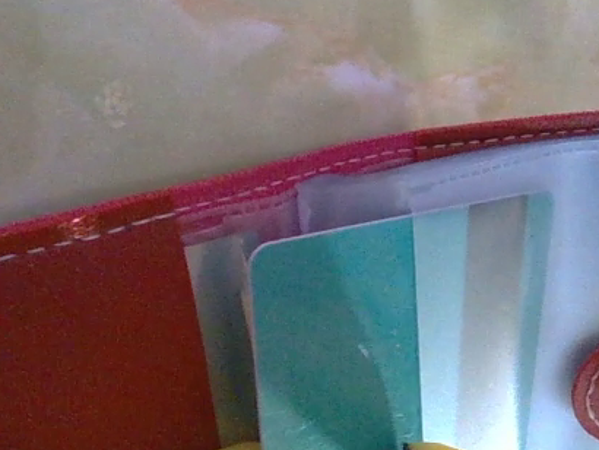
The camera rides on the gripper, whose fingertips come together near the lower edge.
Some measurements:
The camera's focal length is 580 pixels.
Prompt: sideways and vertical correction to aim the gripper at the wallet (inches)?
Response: 1.3in to the left, 1.2in up.

